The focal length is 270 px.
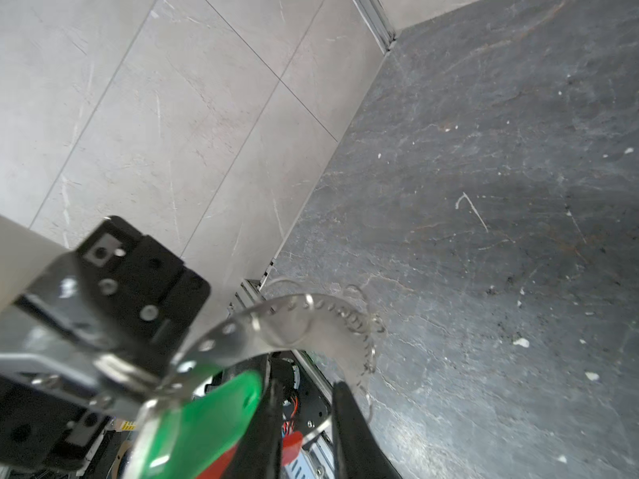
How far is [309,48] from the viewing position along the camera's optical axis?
65.0 cm

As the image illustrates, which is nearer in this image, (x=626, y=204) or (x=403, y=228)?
(x=626, y=204)

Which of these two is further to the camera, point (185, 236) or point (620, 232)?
point (185, 236)

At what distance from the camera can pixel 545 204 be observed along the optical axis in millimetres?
325

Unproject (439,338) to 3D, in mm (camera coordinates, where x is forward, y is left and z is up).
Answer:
(343, -149, -117)

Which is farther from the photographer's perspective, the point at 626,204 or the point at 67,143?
the point at 67,143

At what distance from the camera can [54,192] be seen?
0.47 metres

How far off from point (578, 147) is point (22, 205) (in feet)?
2.73

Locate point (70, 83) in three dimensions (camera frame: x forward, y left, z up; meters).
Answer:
(0.441, 0.427, 0.252)

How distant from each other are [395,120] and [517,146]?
245mm

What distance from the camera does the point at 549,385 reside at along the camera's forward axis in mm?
264

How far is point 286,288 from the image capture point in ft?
1.93

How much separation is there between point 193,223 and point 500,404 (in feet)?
2.01

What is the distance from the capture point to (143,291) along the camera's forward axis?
14.2 centimetres

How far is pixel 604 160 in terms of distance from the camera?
0.31 m

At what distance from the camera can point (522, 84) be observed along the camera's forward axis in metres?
0.41

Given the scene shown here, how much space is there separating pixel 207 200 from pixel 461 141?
52.3 centimetres
